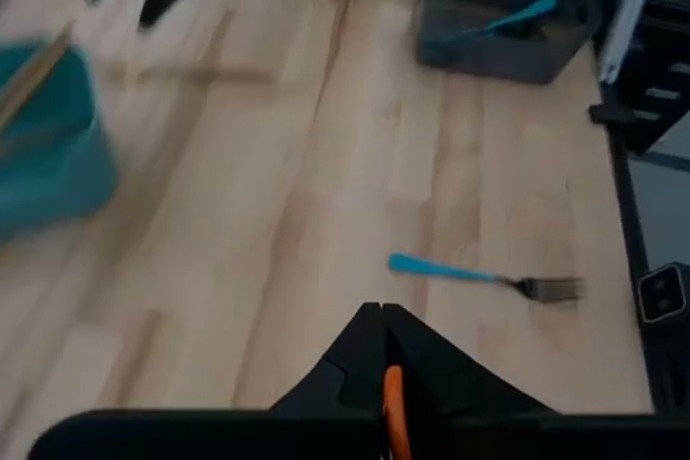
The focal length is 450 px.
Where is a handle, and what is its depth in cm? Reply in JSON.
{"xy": [408, 264], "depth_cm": 39.8}
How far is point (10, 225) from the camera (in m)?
0.350
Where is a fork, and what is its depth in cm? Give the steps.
Position in the image: (549, 289)
Edges: (389, 266), (580, 292)
Size in pixels = sqrt((580 - 389)^2 + (292 - 266)^2) = 193 px
Actual size ≈ 18.0 cm
Depth = focal length * actual size / size in pixels = 450 * 18.0 / 193 = 42.0 cm
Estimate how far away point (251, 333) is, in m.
0.352
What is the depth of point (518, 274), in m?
0.411
